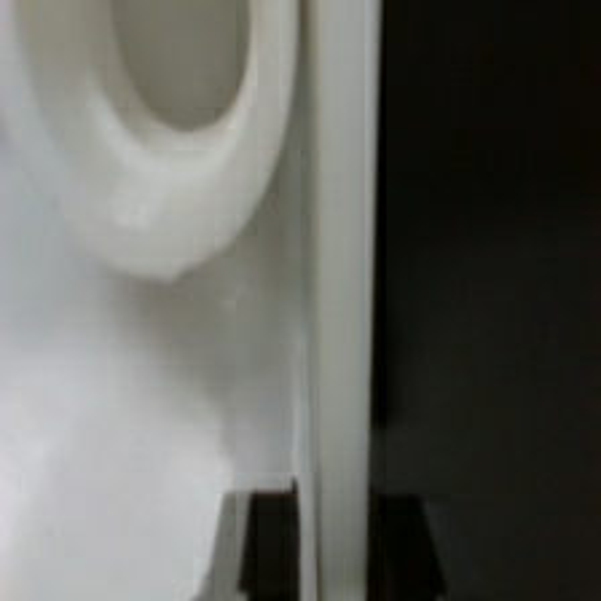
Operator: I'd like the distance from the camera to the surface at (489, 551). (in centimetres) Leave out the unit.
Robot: 10.8
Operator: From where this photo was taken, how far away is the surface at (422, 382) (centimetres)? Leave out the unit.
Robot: 9.5
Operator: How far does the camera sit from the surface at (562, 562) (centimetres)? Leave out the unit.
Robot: 11.1
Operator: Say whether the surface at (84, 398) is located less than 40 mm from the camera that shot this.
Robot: No.
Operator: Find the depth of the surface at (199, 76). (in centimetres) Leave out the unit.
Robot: 7.7
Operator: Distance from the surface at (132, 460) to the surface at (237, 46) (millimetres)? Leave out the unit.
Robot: 55
